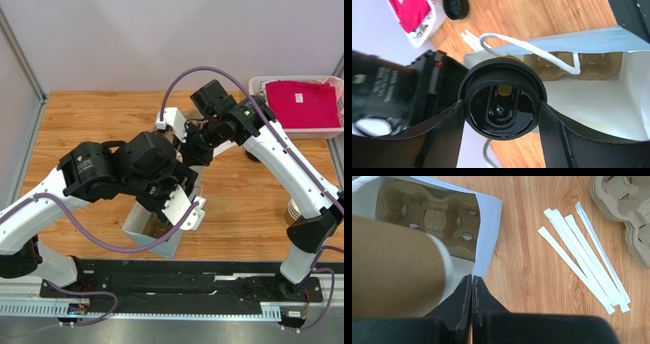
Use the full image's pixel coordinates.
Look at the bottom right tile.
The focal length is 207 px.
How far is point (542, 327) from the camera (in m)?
0.03
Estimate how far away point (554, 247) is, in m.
0.41
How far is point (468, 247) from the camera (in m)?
0.36
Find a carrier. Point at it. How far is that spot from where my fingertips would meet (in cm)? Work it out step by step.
Where the fingertips would meet: pixel (470, 280), depth ≈ 14.9 cm
Carrier: pixel (428, 214), depth ≈ 35.8 cm
Ahead = object depth - fingertip depth = 35.8 - 14.9 = 20.9 cm
Right of the fingertips ≈ -7.5 cm
Down from the fingertips ≈ -9.1 cm
Distance = sqrt(ahead^2 + right^2 + down^2) = sqrt(20.9^2 + (-7.5)^2 + (-9.1)^2) = 24.0 cm
